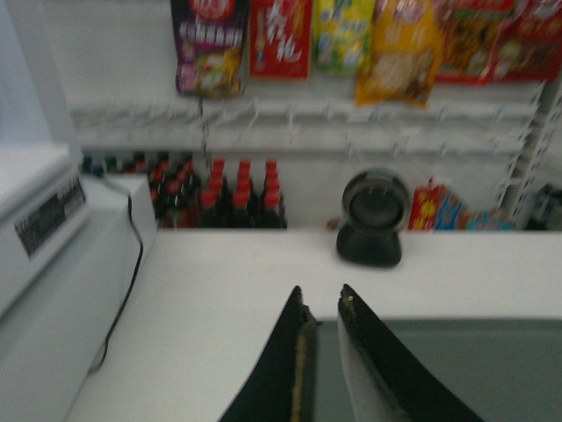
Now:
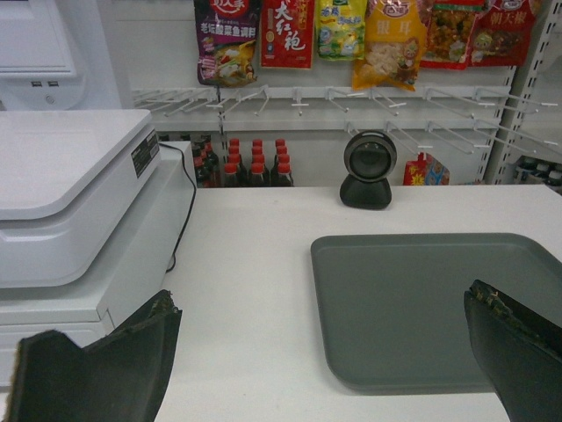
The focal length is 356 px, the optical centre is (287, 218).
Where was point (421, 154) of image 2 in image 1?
[431, 178]
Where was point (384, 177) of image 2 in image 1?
[393, 229]
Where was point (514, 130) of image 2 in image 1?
[538, 155]
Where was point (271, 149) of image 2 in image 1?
[261, 172]
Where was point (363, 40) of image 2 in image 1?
[369, 50]
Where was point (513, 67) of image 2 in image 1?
[541, 83]
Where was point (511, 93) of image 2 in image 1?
[537, 113]
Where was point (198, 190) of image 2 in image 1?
[158, 236]
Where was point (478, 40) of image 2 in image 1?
[503, 52]
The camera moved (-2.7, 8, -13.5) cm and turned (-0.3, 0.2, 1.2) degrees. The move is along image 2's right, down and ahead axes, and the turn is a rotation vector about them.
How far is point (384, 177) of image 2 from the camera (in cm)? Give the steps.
Match in image 1: (393, 229)
Lens distortion: small
With the camera's turn undone = (393, 229) rotated by (0.3, -0.2, -1.2) degrees = (392, 225)
Shift in y = 225 − 177 = 48 px
Pixels from centre = 225 − 218 = 7 px
Depth = (focal length × move down − pixels from centre × move ahead) ÷ shift = (356 × 8 − 7 × (-13.5)) ÷ 48 = (2848 − (-94.5)) ÷ 48 = 2942.5 ÷ 48 = 61.3 cm
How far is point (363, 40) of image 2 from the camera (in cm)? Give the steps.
Match in image 1: (369, 50)
Lens distortion: small
With the camera's turn undone = (369, 50) rotated by (0.3, -0.2, -1.2) degrees = (364, 46)
Shift in y = 46 − 40 = 6 px, too small to triangulate
Estimated depth ≈ 92.9 cm
